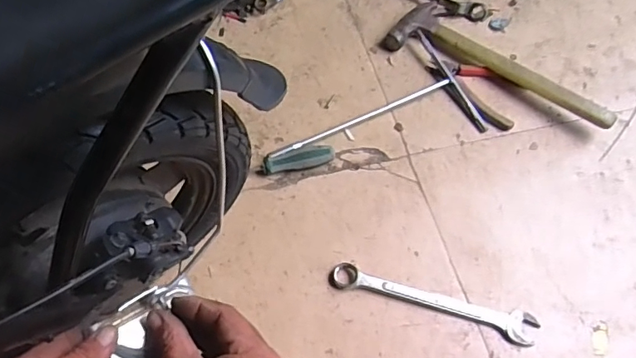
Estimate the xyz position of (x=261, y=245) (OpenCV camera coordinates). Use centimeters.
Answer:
(-7.2, 8.4, 64.4)

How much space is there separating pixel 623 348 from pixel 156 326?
54.2cm

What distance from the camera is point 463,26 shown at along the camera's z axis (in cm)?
84.2

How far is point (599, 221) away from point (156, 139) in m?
0.601

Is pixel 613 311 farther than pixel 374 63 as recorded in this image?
No

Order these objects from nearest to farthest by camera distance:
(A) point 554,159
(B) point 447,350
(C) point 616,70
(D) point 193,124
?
(D) point 193,124
(B) point 447,350
(A) point 554,159
(C) point 616,70

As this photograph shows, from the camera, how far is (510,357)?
2.018ft

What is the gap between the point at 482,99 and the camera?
2.548ft

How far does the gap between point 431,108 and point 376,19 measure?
0.181 m

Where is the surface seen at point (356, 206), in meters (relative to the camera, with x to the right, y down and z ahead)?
(0.048, 0.036, 0.681)

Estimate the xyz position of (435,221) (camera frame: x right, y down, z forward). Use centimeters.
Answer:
(15.0, 5.6, 68.7)

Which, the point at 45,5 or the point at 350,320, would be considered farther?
the point at 350,320

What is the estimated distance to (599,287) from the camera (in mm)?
669

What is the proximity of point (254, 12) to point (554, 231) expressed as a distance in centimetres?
53.4

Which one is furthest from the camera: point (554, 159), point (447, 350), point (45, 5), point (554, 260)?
point (554, 159)

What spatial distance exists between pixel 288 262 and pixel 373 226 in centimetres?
12.0

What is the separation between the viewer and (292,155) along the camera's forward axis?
67.4 cm

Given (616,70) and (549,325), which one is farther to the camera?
(616,70)

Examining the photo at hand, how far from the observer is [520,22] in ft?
2.787

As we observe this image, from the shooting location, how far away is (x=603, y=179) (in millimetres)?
734

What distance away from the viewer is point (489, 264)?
2.168 feet

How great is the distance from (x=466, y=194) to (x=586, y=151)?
188mm

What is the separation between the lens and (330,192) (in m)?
0.684
